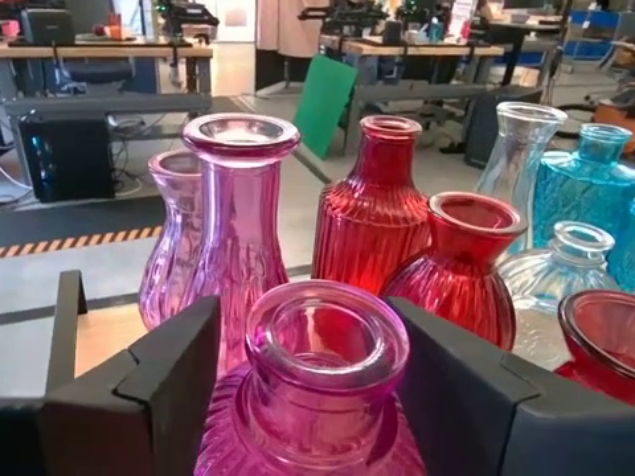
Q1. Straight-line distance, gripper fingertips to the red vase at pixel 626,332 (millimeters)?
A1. 98 mm away.

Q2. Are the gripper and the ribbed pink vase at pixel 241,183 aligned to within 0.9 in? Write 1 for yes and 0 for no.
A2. 0

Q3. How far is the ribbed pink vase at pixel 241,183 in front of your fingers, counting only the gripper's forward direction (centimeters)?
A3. About 1.3 cm.

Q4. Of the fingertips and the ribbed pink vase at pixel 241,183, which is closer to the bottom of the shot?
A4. The fingertips are closer to the bottom edge than the ribbed pink vase at pixel 241,183.

